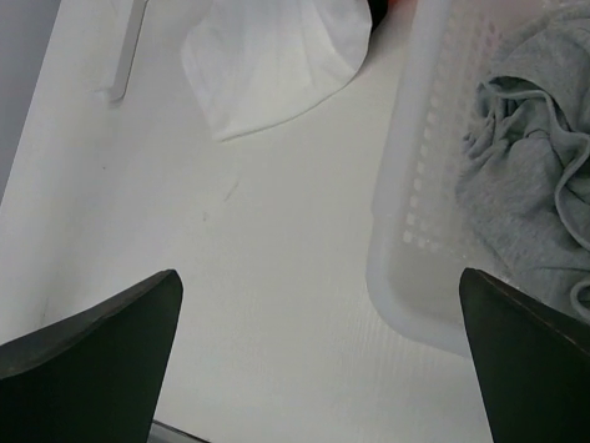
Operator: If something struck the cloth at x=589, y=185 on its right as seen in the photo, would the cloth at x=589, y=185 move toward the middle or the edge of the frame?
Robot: The middle.
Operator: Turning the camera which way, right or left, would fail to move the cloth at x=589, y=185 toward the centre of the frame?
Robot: Left.
